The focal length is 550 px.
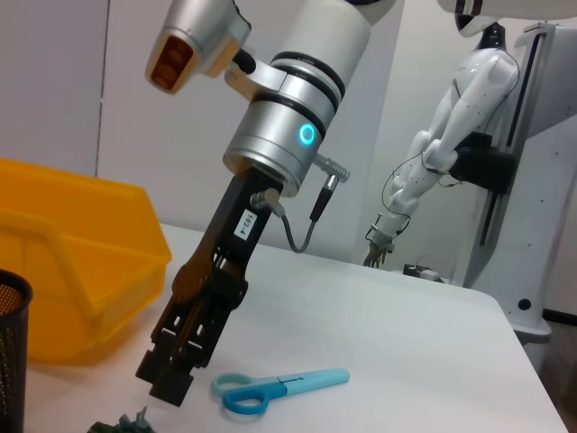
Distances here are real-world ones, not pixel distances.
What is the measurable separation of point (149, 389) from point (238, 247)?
137 millimetres

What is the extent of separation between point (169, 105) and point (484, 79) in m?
1.26

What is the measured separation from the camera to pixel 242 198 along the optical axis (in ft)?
1.25

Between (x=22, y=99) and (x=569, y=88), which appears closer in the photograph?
(x=22, y=99)

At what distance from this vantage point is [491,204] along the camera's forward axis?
195.9 cm

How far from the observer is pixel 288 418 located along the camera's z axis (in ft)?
1.34

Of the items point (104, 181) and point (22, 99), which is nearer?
point (104, 181)

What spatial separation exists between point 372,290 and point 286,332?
0.622 ft

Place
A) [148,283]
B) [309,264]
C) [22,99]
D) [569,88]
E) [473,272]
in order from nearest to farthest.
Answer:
[148,283] < [22,99] < [309,264] < [569,88] < [473,272]

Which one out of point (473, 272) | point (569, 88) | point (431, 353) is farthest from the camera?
point (473, 272)

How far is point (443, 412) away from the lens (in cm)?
45.1

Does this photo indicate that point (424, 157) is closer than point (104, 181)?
No

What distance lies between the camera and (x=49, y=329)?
0.41 metres

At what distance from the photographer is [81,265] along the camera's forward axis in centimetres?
52.5

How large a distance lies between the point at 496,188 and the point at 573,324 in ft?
3.98

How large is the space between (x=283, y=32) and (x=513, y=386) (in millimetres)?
514

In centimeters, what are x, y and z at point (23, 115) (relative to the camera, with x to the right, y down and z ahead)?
(-29.7, -11.9, 63.7)

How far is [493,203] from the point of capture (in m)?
1.96

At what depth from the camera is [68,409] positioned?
378 millimetres

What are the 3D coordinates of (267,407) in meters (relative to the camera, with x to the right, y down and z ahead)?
(-0.011, 0.142, 0.415)

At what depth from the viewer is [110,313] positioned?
41.6cm

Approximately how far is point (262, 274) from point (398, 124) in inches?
78.69

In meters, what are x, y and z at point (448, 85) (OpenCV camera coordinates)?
(0.748, -0.604, 2.493)
